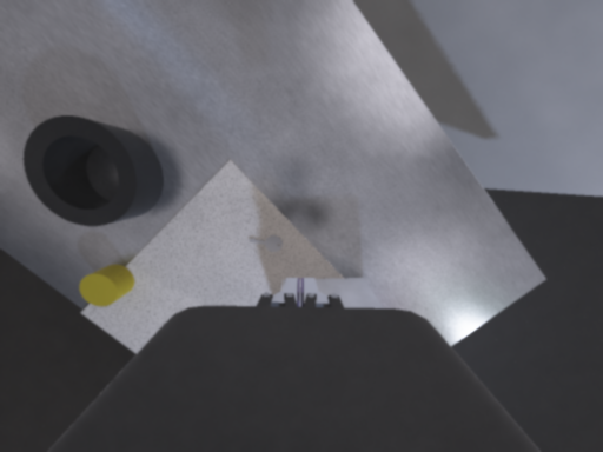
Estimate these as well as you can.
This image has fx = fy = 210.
Does the camera see the spot at x=545, y=205 at a greater distance than the cap at x=106, y=285?
(A) No
(B) Yes
(B) Yes
Find the distance between the spot at x=539, y=419 and the camera.
(A) 25.1 in
(B) 12.9 in
(C) 48.8 in
(C) 48.8 in
What depth does the camera see the spot at x=252, y=40 at?
(A) 9.6 in
(B) 20.6 in
(A) 9.6 in
Work out whether the spot at x=173, y=340 or the spot at x=569, y=42 is the more distant one.
(A) the spot at x=569, y=42
(B) the spot at x=173, y=340
(A) the spot at x=569, y=42
